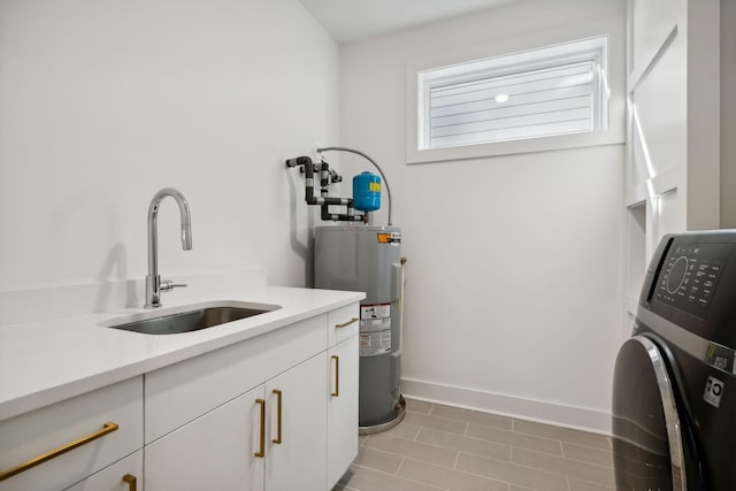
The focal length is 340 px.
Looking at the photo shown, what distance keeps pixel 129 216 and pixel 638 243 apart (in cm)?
252

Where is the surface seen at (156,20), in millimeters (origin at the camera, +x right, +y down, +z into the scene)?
(-827, -883, 1349)

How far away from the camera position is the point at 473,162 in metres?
2.37

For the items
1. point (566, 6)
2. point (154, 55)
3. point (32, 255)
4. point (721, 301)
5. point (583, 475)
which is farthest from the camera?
point (566, 6)

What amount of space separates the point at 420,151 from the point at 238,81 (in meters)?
1.28

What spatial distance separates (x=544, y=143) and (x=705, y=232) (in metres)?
1.72

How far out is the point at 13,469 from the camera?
0.50 meters

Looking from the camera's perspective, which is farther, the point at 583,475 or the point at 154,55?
the point at 583,475

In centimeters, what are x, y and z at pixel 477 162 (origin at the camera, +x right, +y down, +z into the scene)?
(75, -57, 236)

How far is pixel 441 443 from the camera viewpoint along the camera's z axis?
1920 mm

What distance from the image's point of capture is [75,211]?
3.56 ft

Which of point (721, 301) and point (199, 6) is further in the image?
point (199, 6)

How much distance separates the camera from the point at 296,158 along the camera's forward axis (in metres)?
2.19

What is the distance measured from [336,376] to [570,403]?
1617 millimetres

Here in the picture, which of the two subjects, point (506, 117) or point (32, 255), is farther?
point (506, 117)

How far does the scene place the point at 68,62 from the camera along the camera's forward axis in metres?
1.07

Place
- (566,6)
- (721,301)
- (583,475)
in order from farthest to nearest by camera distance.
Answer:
(566,6) → (583,475) → (721,301)

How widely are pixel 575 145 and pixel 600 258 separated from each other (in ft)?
2.30

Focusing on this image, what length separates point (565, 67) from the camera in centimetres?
228

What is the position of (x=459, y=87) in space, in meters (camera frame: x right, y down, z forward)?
(0.68, -1.17, 2.56)

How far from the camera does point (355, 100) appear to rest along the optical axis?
272 cm

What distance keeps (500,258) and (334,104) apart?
1713 mm

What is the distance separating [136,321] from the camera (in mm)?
1131
